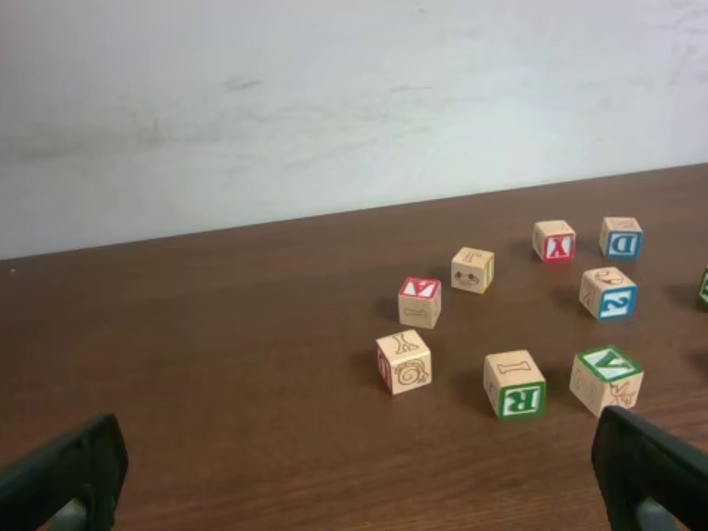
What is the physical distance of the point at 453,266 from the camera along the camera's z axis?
437mm

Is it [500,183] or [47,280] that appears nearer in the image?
[47,280]

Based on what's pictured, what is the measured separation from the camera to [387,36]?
0.542 metres

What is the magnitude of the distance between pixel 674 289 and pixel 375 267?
0.909 feet

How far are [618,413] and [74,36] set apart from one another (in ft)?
1.996

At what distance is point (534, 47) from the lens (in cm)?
56.6

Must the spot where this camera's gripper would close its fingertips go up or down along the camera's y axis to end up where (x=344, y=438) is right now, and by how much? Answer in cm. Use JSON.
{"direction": "down", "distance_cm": 7.9}

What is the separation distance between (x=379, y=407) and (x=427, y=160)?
1.242ft

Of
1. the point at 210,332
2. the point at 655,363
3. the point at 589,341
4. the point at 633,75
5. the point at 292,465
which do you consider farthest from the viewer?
the point at 633,75

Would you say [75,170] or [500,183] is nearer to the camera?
[75,170]

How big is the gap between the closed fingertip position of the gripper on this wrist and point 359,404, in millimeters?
251

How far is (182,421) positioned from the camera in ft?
1.116

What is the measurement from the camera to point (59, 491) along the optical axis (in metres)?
0.075

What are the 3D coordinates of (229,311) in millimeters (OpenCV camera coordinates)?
(-118, 44, 456)

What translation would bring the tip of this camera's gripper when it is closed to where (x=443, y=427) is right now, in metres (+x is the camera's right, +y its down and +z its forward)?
(0.058, 0.072, 0.218)

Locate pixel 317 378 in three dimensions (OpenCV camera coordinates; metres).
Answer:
(-0.027, 0.086, 0.364)

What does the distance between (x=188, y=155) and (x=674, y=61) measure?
2.028ft

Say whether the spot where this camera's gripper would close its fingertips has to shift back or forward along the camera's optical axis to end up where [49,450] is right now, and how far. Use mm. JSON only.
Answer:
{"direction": "back", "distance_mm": 21}

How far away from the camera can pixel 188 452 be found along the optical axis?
315 millimetres

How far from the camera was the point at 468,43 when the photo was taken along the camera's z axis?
0.555 metres

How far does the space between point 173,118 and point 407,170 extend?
291 mm

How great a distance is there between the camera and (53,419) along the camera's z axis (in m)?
0.353

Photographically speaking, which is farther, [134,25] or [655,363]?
[134,25]

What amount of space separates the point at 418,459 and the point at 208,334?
224mm

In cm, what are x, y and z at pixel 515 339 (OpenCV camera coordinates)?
(13.0, 6.0, 38.1)

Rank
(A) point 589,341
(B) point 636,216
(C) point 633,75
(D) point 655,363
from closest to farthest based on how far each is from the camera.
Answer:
(D) point 655,363
(A) point 589,341
(B) point 636,216
(C) point 633,75

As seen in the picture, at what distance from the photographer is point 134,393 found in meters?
0.370
